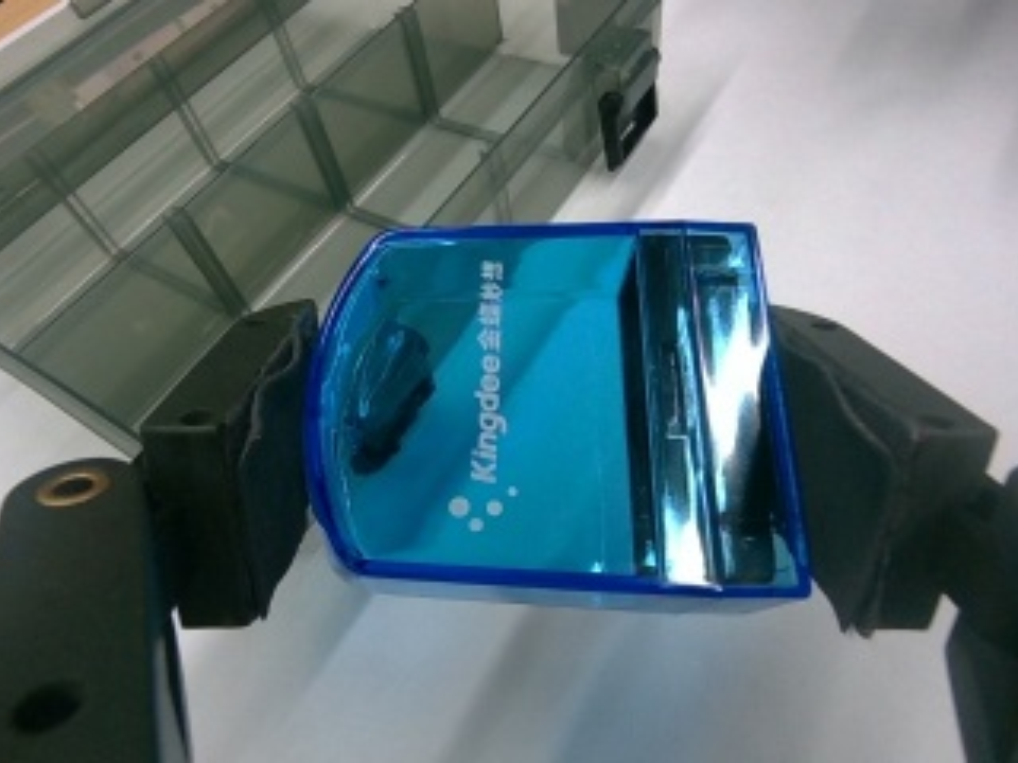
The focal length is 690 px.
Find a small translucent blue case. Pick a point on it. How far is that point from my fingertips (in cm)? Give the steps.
Where the fingertips would meet: pixel (513, 351), depth ≈ 10.8 cm
Small translucent blue case: pixel (551, 453), depth ≈ 8.7 cm
Forward = object depth − fingertip depth = 8.7 − 10.8 = -2.1 cm
Right of the fingertips ≈ 0.4 cm
Down from the fingertips ≈ 1.4 cm
Distance = √(forward² + right² + down²) = √((-2.1)² + 0.4² + 1.4²) = 2.6 cm
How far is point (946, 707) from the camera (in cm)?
12.1
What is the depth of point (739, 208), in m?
0.20
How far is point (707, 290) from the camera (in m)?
0.09
